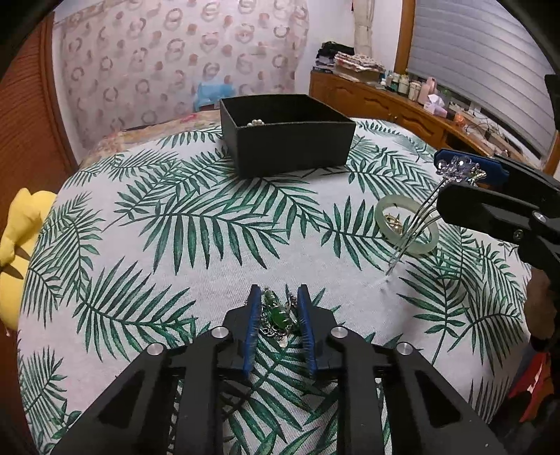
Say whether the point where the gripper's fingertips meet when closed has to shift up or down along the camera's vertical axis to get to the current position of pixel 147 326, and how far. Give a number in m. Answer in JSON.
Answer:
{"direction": "down", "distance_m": 0.021}

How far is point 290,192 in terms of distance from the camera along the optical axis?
199 mm

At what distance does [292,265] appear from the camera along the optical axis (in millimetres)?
149

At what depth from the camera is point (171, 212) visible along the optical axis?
0.175 metres

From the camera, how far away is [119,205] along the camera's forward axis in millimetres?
178

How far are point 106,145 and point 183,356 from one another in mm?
1372

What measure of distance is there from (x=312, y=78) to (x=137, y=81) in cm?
170.4

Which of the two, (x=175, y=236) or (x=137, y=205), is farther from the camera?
(x=137, y=205)

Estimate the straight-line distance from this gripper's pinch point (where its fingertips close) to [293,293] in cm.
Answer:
1.0

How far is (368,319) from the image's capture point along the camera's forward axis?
12.5cm

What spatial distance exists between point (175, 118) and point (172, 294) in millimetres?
2092

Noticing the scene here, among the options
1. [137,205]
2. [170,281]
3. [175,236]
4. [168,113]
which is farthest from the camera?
[168,113]

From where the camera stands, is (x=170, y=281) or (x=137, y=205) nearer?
(x=170, y=281)

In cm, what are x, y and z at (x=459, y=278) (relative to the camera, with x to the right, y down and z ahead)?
(16.6, 3.7, 14.5)

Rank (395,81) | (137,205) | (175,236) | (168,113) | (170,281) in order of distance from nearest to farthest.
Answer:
(170,281) → (175,236) → (137,205) → (395,81) → (168,113)

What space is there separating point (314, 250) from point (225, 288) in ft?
0.230

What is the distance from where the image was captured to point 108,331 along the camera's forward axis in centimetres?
10.1

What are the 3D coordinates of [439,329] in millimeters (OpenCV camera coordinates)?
(119, 68, 117)

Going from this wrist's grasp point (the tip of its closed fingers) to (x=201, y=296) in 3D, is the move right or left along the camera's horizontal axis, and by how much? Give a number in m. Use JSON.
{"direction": "left", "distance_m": 0.050}

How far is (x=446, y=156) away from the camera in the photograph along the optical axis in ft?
0.342

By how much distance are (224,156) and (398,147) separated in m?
0.282

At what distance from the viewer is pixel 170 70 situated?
1254 mm

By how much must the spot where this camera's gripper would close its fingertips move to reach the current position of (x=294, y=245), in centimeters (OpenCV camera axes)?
(1.1, -2.9, 3.0)

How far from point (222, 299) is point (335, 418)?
0.328 feet

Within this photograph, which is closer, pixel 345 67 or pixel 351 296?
pixel 351 296

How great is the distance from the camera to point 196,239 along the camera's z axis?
15.8cm

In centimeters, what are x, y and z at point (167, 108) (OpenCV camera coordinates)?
(-102.2, -118.7, 150.6)
